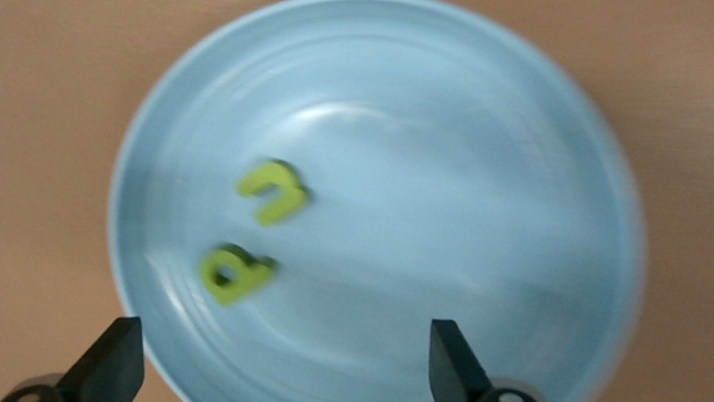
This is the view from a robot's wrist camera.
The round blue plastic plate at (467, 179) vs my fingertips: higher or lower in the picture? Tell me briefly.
In the picture, the round blue plastic plate at (467, 179) appears higher than the fingertips.

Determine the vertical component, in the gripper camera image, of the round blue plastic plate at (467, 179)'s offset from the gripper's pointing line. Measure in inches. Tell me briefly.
2 inches up relative to the gripper axis.

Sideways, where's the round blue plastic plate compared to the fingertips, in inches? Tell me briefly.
3 inches right, more or less.

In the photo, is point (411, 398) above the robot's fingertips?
No.

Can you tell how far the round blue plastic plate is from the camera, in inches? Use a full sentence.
The camera is 8 inches from the round blue plastic plate.

